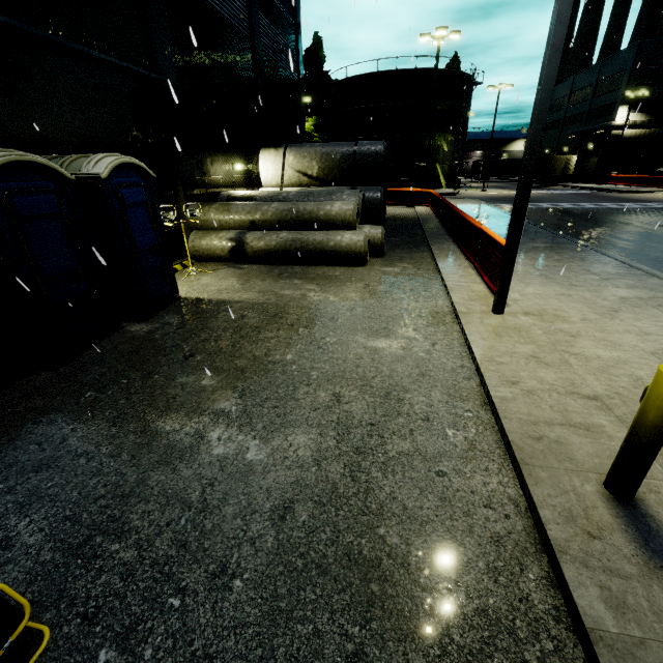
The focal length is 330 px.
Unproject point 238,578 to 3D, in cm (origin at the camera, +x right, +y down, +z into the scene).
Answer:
(-68, 180, 242)

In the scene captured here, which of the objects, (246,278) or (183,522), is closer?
(183,522)

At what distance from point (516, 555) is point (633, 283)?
26.6ft

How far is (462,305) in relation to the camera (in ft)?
22.0

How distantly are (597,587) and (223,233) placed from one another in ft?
36.0

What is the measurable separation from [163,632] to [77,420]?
9.45 feet

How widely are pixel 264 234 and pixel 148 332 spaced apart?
17.3 ft

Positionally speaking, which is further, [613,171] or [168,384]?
[613,171]

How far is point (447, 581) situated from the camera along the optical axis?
93.3 inches

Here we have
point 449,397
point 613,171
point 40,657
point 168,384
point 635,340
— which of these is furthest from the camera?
point 613,171

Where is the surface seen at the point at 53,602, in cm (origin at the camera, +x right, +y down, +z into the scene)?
(-194, 189, 231)

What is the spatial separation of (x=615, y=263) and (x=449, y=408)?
870 cm

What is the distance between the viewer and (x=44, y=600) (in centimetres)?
232

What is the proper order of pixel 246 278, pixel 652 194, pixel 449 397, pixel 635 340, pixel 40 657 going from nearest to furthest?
1. pixel 40 657
2. pixel 449 397
3. pixel 635 340
4. pixel 246 278
5. pixel 652 194

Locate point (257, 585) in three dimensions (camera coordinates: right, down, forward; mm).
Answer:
(-530, 1821, 2373)

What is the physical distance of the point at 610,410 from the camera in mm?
3748

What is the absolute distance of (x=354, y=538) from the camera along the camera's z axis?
2.66 m

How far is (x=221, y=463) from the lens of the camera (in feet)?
11.1

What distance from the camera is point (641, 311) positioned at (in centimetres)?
622

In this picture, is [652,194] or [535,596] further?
[652,194]

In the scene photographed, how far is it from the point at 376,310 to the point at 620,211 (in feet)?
75.8

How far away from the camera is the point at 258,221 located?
34.4 ft

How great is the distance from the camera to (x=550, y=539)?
8.13 feet
